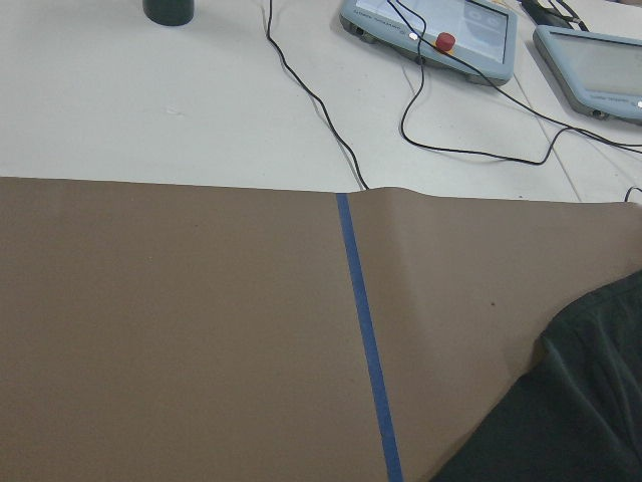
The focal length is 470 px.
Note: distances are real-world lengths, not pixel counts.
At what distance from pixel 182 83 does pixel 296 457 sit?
496 millimetres

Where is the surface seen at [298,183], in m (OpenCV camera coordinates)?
(-0.028, -0.073, 0.567)

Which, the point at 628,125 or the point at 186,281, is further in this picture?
the point at 628,125

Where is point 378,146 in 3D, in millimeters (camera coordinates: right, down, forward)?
(78, -133, 635)

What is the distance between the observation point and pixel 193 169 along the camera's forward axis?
542 mm

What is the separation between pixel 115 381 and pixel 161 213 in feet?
0.44

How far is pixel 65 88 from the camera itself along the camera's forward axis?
0.56m

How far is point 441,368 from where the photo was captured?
359mm

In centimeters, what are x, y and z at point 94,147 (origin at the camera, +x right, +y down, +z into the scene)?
(-25.6, -10.9, 52.7)

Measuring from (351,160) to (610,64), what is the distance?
0.60 meters

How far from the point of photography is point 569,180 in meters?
0.69

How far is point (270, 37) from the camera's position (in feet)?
2.33

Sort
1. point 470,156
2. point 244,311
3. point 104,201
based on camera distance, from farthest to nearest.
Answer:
point 470,156, point 104,201, point 244,311

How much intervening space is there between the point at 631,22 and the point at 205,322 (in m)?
1.18

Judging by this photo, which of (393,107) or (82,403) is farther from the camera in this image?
(393,107)

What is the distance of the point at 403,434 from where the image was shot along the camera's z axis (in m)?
0.32

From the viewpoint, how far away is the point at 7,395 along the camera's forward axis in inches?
11.10

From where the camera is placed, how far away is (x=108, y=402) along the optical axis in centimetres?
29.3

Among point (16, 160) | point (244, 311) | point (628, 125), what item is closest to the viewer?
point (244, 311)

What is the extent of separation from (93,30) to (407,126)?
0.45m

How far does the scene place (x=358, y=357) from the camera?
0.35m

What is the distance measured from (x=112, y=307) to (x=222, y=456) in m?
0.13

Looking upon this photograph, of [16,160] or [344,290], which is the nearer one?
[344,290]
